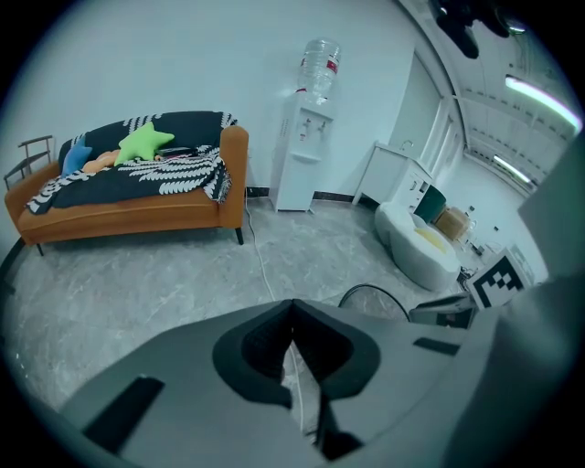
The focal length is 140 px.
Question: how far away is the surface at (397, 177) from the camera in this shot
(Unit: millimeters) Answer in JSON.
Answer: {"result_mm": 1103}

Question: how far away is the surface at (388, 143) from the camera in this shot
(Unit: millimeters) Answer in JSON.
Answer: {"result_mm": 1278}

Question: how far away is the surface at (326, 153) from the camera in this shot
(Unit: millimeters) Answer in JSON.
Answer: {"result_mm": 1150}

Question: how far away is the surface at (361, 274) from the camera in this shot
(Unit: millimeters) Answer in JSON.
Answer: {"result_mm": 716}

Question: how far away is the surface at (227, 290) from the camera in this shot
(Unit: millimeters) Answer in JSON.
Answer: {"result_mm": 490}

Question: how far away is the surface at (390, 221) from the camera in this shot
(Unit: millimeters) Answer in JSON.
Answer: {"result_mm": 873}

